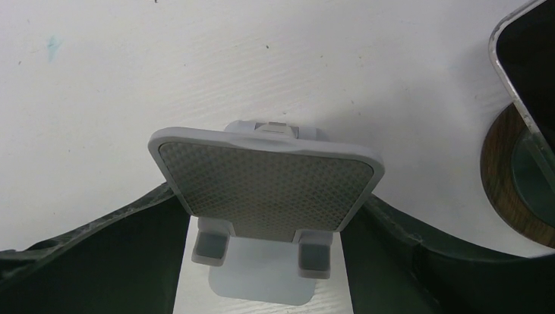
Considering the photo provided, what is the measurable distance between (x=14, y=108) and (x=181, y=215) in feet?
0.67

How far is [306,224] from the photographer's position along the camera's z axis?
0.13 m

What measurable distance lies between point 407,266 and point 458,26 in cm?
17.4

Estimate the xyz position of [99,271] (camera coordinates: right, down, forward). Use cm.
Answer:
(-3.7, 2.4, 6.8)

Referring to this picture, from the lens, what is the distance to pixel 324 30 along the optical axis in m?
0.21

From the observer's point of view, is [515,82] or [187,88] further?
[187,88]

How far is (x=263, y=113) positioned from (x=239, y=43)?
5.0 cm

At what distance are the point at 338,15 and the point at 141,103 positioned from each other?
0.14m

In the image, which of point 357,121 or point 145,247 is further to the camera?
point 357,121

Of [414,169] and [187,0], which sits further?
[187,0]

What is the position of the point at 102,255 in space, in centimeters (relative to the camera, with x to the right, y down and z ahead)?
(-3.8, 2.1, 7.0)

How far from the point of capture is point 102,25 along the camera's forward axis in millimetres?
228

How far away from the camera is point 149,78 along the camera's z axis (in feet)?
0.73

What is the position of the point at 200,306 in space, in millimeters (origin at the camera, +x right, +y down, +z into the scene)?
(-52, 99, 218)

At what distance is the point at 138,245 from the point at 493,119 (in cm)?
19.9

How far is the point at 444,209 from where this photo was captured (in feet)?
0.64

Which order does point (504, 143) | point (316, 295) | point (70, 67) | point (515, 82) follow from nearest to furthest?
point (515, 82)
point (504, 143)
point (316, 295)
point (70, 67)

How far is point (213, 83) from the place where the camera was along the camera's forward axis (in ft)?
0.71

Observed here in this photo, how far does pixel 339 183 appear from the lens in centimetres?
9.6

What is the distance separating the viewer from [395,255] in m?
0.09

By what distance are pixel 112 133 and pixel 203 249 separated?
0.418 ft

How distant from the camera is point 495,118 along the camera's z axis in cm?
19.2

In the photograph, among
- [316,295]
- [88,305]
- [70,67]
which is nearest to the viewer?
[88,305]
